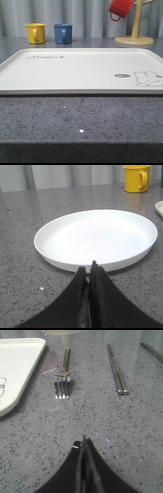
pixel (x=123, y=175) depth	68.2 cm
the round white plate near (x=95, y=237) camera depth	32.6 cm
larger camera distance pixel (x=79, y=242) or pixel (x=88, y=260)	Pixel (x=79, y=242)
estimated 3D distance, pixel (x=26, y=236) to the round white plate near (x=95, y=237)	13.0 cm
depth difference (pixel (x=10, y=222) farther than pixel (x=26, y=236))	7.0 cm
